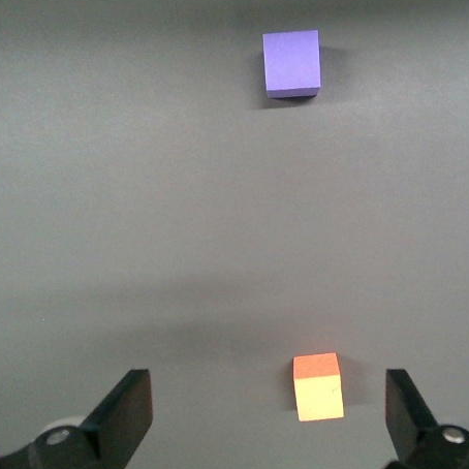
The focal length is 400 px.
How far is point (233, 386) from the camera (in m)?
0.577
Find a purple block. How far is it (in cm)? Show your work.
Pixel: (291, 59)
Edge pixels: (264, 66), (320, 62)
Size in pixels = √((320 - 264)² + (66 - 62)²) = 56 px
True size ≈ 6.1 cm
Distance = focal length · true size / size in pixels = 400 · 6.1 / 56 = 43.6 cm
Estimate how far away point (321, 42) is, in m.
0.484
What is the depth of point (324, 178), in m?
0.516
